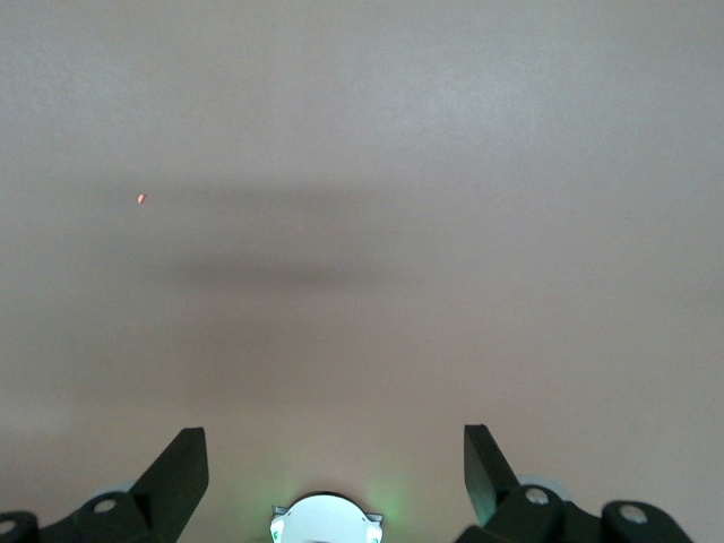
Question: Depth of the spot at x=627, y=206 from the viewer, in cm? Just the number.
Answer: 56.6

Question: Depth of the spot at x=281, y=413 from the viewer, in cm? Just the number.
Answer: 68.3

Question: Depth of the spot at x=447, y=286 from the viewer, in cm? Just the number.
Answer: 61.0

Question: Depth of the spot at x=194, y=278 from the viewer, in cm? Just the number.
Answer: 62.2

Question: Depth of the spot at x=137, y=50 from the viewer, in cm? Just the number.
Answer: 53.4

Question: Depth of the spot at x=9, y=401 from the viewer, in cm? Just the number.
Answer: 69.7

